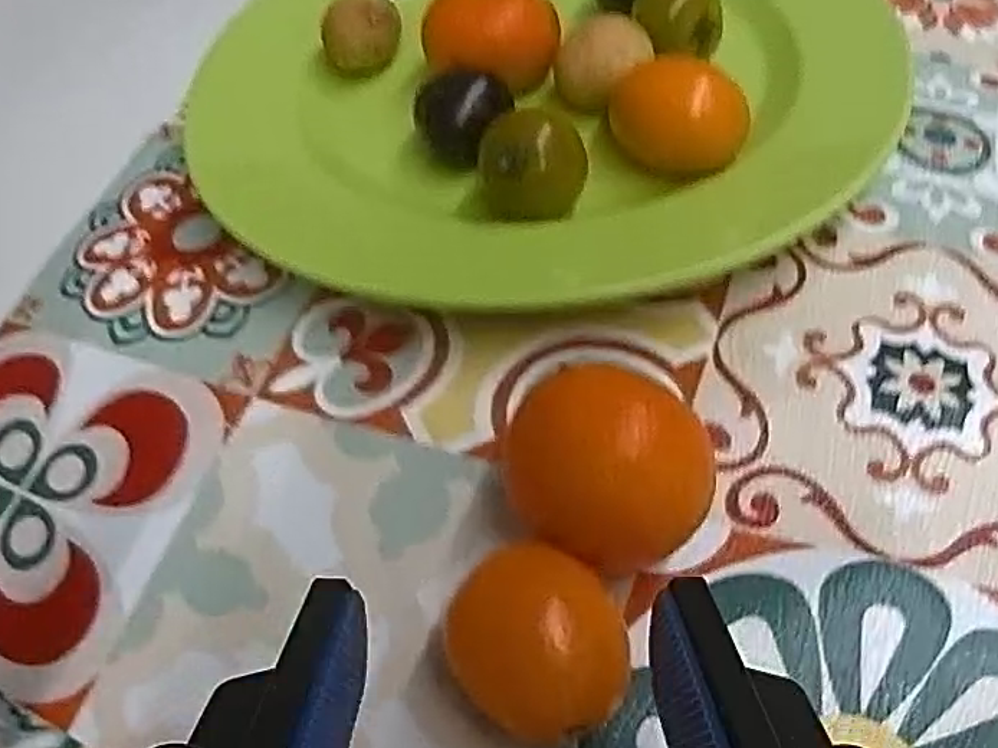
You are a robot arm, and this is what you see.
> If the camera fired its flash, would the orange at x=538, y=646 catch less of that light than the tan round fruit at x=603, y=49?
no
> Starting at the camera, which would the arm touch after the shorter straight move, the orange at x=538, y=646 or the tan round fruit at x=603, y=49?
the orange
